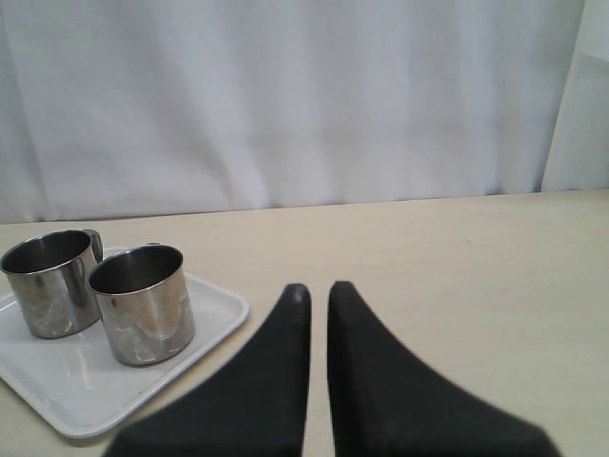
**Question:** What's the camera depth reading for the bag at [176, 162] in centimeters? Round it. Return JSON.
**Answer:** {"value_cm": null}

**Question:** Between the spot at [296, 38] and the spot at [206, 188], how far is it in centimeters? Round it. Return JSON.
**Answer:** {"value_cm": 26}

**Question:** Which of the tray at [57, 401] or the spot at [297, 89] is the shorter distance from the camera? Return JSON.
**Answer:** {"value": "tray at [57, 401]"}

